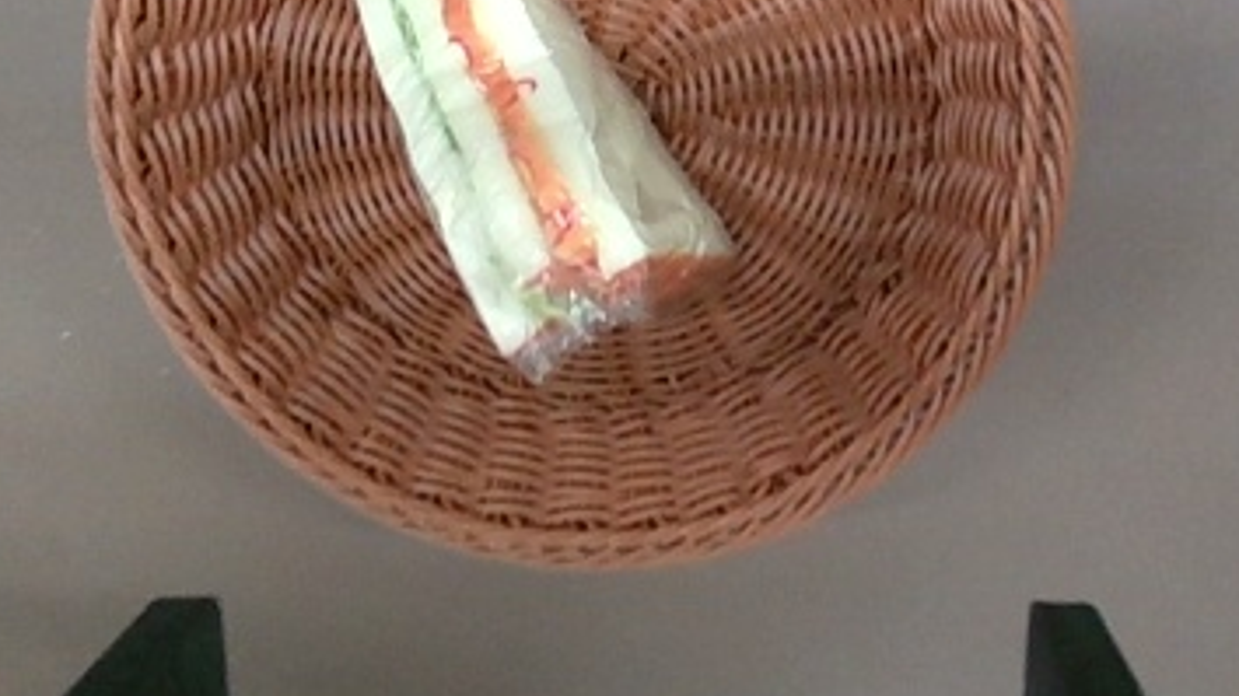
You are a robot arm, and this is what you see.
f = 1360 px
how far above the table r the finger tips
30.5 cm
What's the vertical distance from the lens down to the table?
44.9 cm
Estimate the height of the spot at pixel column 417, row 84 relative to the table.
7.2 cm
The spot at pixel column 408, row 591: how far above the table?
0.0 cm
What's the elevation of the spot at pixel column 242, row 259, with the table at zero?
3.3 cm
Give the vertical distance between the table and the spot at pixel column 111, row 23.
5.5 cm
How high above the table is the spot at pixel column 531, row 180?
11.1 cm
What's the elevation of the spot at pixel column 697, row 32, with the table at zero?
1.9 cm
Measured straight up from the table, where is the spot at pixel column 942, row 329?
5.1 cm
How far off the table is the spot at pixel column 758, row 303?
1.6 cm
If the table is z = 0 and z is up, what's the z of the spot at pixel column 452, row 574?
0.0 cm
